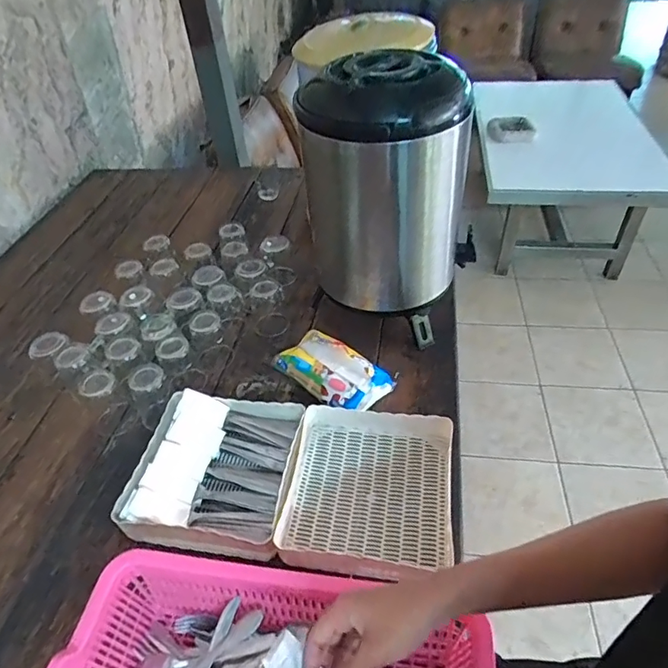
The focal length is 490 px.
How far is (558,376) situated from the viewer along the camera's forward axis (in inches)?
63.60

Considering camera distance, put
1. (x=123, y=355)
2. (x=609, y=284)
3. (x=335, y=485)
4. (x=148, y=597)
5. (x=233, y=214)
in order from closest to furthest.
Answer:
(x=148, y=597) < (x=335, y=485) < (x=123, y=355) < (x=233, y=214) < (x=609, y=284)

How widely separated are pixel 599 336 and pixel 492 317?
0.38 m

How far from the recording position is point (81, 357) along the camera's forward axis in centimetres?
77.7

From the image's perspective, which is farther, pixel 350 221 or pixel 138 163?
pixel 138 163

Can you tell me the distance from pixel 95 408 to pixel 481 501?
3.461 feet

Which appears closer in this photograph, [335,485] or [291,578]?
[291,578]

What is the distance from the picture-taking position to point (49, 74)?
1256 millimetres

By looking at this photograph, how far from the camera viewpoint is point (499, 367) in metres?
1.76

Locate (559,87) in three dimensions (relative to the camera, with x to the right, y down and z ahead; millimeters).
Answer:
(1041, -1140, 2244)

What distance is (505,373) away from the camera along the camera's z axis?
5.813ft

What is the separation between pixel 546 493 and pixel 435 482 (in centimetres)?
93.6

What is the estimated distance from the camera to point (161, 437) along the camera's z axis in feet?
2.29

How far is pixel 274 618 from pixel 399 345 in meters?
0.54

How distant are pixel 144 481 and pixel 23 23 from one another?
3.874 ft

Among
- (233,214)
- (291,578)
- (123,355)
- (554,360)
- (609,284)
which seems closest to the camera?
(291,578)

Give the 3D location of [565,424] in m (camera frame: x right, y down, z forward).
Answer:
(0.717, 0.281, 1.504)

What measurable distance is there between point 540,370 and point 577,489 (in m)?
0.40

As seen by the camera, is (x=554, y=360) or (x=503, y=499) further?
(x=554, y=360)

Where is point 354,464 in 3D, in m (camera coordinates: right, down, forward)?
(0.029, 0.186, 0.694)

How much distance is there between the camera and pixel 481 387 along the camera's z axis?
159.4cm

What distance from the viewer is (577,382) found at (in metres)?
1.60

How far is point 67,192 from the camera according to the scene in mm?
1423
